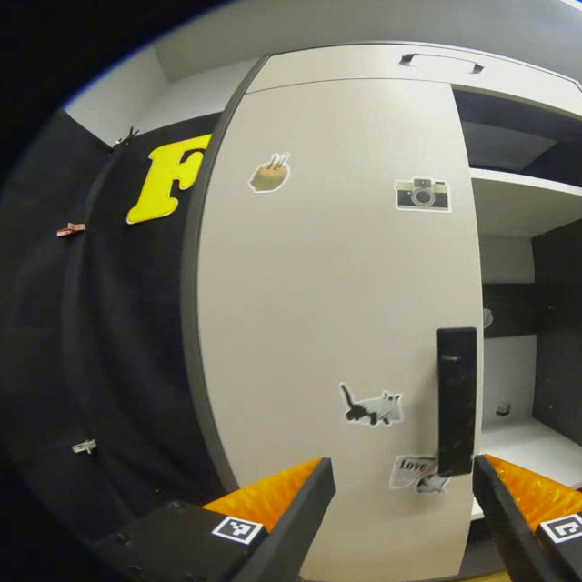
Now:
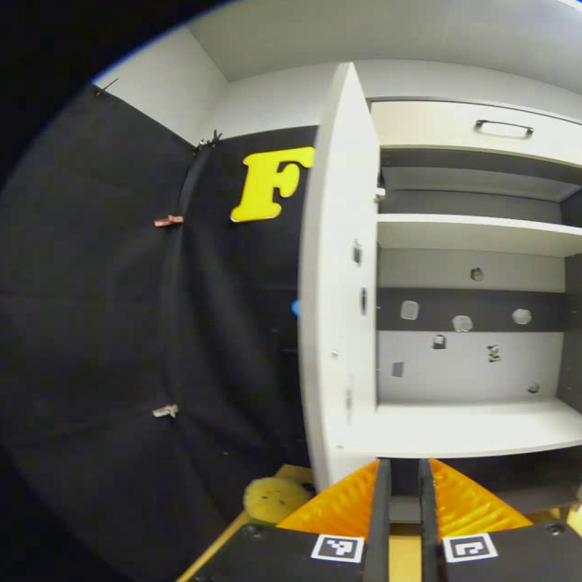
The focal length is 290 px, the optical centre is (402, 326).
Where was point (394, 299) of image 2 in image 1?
hidden
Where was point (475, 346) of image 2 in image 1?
hidden
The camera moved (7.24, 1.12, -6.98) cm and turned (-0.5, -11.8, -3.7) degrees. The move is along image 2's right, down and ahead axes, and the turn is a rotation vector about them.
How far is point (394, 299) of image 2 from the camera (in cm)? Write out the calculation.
Match in image 1: hidden, so can't triangulate
Depth ~ 68.9 cm
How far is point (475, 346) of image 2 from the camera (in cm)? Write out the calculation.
Match in image 1: hidden, so can't triangulate
Depth ~ 68.2 cm
